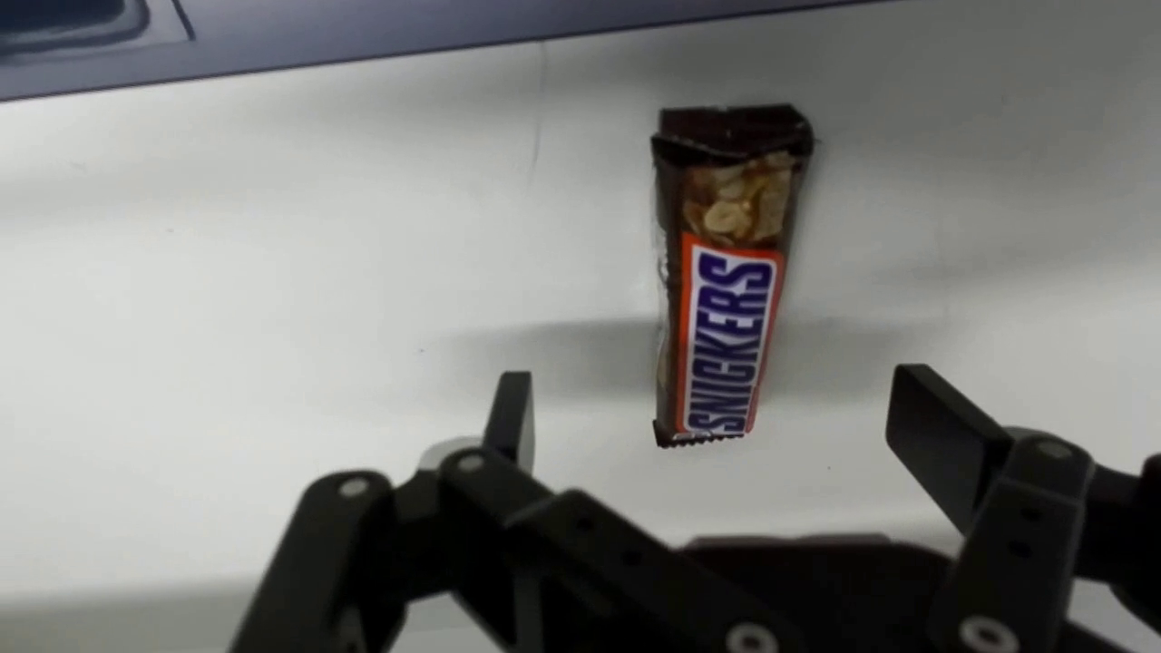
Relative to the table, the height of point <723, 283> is two centimetres.
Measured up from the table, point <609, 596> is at ten centimetres.
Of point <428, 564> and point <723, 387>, point <723, 387> is lower.
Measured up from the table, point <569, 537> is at nine centimetres.
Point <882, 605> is ten centimetres above the table.
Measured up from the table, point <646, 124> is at zero centimetres.
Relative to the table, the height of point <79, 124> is zero centimetres.
